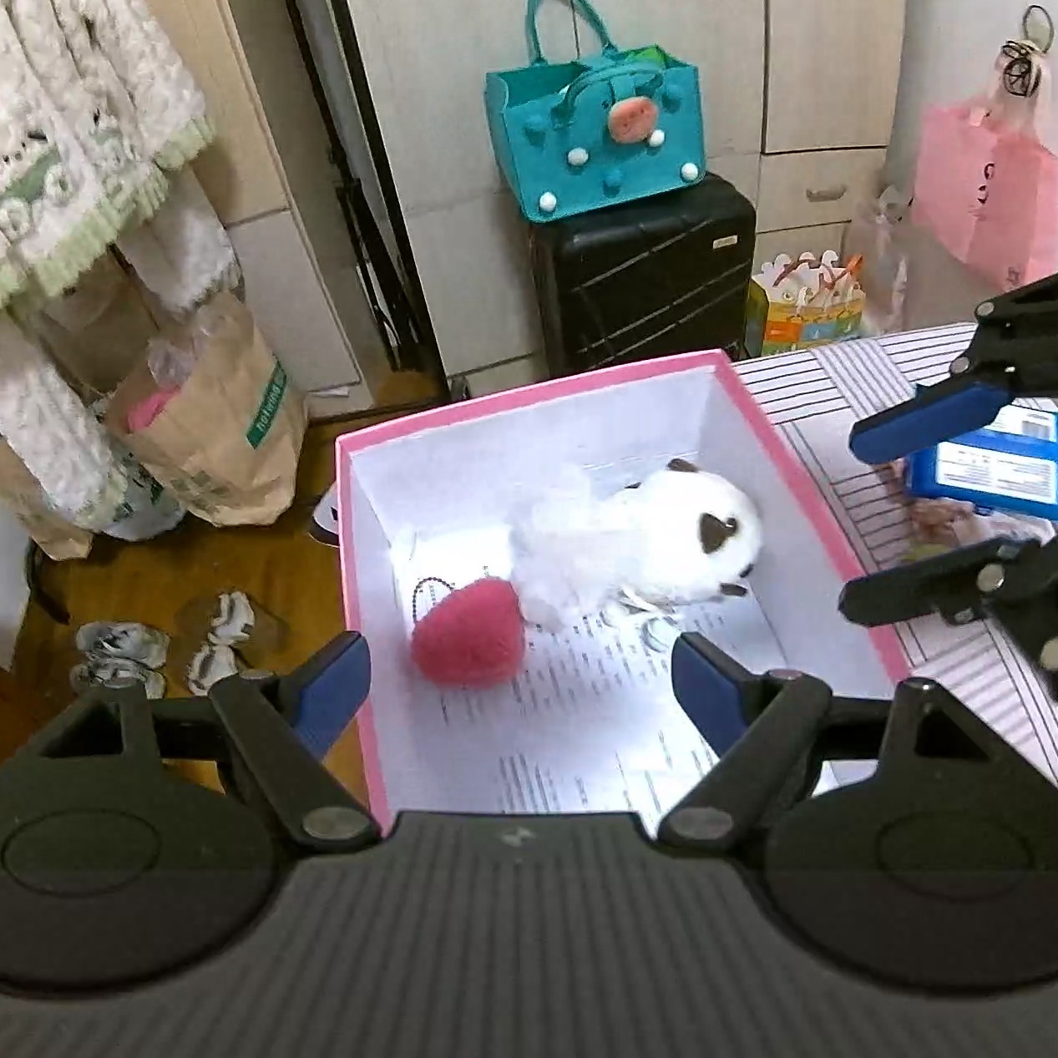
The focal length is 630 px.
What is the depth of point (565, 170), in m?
0.779
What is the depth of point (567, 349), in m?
0.972
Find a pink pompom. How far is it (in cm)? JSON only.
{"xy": [467, 638], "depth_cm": 30.7}
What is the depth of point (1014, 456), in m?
0.311
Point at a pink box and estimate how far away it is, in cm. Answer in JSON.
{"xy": [826, 517], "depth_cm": 24.4}
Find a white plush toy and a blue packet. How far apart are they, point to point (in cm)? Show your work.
White plush toy: pixel (675, 529), depth ≈ 29.1 cm
Blue packet: pixel (1001, 475), depth ≈ 31.3 cm
Difference in the image plane ≈ 24.0 cm
Depth difference = 31.3 - 29.1 = 2.2 cm
Distance = √(difference in the image plane² + depth difference²) = √(24.0² + 2.2²) = 24.1 cm
